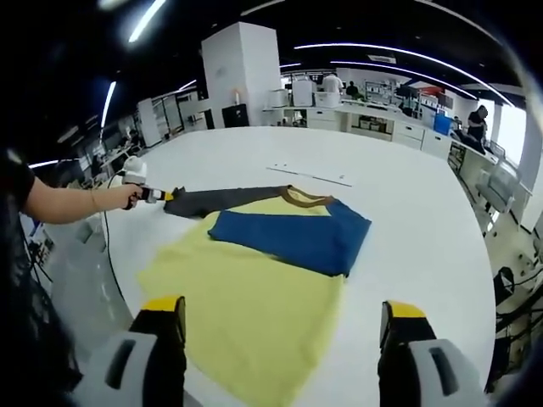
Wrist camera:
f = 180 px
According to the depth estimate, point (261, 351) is 18.6 cm from the camera.
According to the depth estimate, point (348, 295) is 23.8 cm from the camera.
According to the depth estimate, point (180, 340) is 6.7 cm from the camera.
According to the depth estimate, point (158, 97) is 393.8 cm from the camera.
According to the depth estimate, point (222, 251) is 32.5 cm from the camera.
